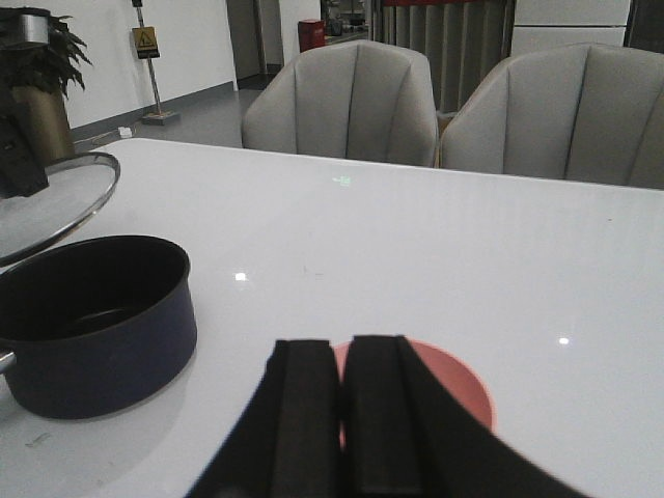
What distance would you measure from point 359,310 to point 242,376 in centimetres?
14.3

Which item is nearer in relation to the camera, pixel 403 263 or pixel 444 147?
pixel 403 263

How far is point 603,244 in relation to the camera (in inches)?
25.08

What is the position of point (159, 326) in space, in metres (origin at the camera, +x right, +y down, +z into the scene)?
(-0.136, 0.071, 0.410)

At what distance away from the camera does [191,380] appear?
0.448 metres

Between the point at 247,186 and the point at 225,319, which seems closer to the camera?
the point at 225,319

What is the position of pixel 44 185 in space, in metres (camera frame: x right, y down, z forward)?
(-0.248, -0.045, 0.449)

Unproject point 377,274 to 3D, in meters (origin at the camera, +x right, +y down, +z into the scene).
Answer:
(0.056, 0.044, 0.596)

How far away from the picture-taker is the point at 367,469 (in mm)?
78

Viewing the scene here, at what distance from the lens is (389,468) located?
79 mm

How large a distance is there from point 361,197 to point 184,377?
43.9 centimetres

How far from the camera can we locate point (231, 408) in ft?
1.371

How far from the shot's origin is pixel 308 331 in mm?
504

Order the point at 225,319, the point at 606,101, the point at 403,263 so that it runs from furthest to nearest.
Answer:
the point at 606,101 > the point at 403,263 > the point at 225,319

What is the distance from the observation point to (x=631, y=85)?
98.2 cm

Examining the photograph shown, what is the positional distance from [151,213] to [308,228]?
0.845 ft

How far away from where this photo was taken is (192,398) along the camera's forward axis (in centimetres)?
42.9

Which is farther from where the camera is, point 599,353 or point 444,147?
point 444,147

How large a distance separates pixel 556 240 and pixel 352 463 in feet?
2.092

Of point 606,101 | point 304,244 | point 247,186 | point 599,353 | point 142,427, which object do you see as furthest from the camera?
point 606,101

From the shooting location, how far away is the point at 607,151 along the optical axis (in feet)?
3.338

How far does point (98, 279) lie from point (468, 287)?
391 mm

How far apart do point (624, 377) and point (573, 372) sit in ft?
0.130
